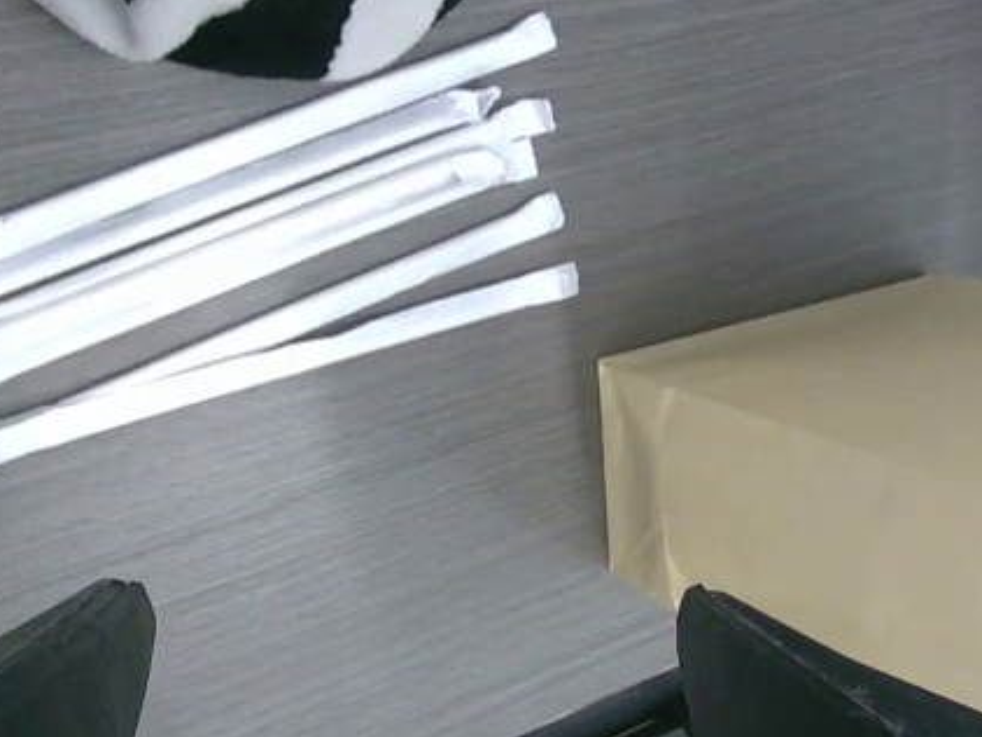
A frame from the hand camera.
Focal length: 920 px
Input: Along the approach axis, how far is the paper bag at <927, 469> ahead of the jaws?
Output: 95mm
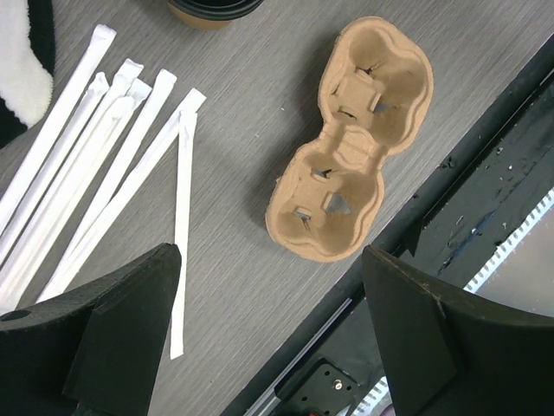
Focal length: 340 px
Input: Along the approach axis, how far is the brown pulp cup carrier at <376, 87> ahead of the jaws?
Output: 222mm
